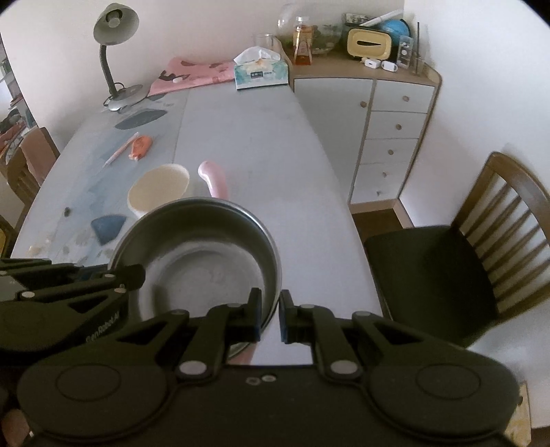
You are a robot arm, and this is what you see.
Question: Less than 30 centimetres from the camera: is that where the spot at (99,193) is? Answer yes or no.
Answer: No

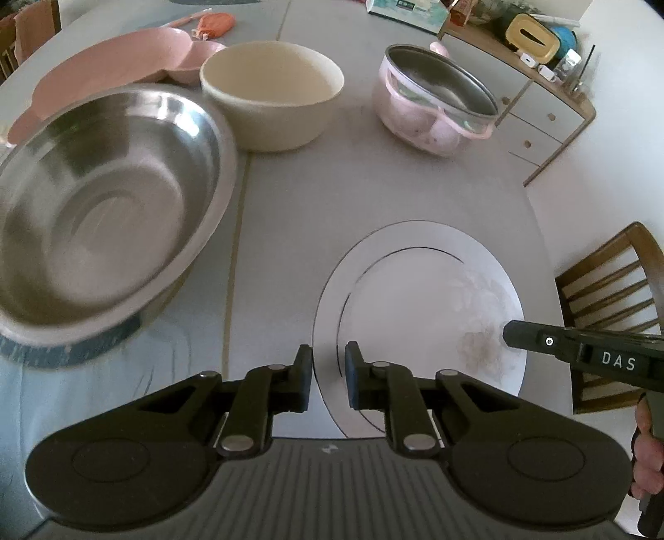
Question: Less than 60 centimetres from the camera: is that where the spot at (511,191) is? Answer yes or no.
Answer: Yes

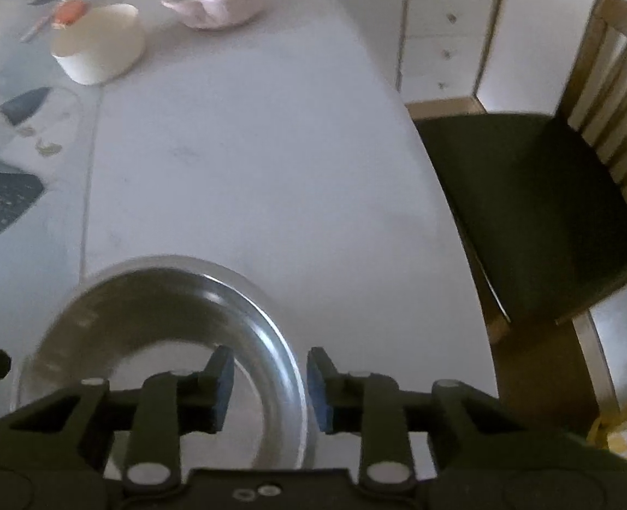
Question: Less than 24 centimetres from the camera: is that where the spot at (521,310) is? Answer yes or no.
Answer: No

